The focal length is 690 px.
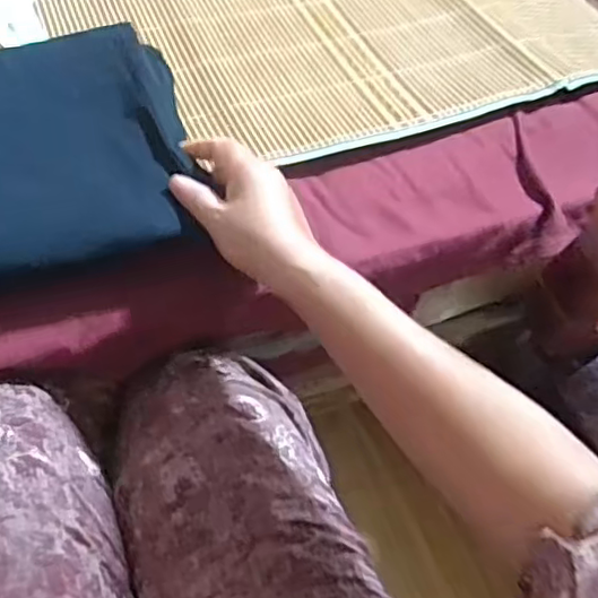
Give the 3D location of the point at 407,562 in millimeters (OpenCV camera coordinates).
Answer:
(123, 317, 925)

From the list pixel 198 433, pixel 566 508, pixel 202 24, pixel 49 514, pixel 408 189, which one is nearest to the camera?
pixel 566 508

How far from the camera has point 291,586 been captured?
501 millimetres

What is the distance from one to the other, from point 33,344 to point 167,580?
19.7cm

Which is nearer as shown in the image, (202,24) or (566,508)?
(566,508)

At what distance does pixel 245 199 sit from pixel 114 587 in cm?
29.4

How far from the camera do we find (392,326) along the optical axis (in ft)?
1.46

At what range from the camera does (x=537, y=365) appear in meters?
0.72

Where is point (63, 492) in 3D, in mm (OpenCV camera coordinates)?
(-170, 138, 493)

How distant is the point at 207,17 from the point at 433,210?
0.32 metres

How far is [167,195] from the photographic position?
1.701 feet

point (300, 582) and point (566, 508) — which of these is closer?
point (566, 508)

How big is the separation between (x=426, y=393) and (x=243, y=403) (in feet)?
0.56

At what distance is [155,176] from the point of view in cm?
52.7

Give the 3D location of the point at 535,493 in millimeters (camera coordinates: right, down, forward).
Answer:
(121, 101, 411)

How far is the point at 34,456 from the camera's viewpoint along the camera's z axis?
48.5 cm

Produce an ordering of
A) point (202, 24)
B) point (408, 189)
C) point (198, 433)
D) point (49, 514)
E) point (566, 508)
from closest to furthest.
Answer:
point (566, 508) < point (49, 514) < point (198, 433) < point (408, 189) < point (202, 24)

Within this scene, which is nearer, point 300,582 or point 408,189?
point 300,582

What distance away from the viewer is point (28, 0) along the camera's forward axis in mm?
665

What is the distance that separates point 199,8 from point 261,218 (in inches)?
14.69

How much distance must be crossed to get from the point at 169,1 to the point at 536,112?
39.2 centimetres

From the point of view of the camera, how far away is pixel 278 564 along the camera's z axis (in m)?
0.50

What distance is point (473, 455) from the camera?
0.43 metres
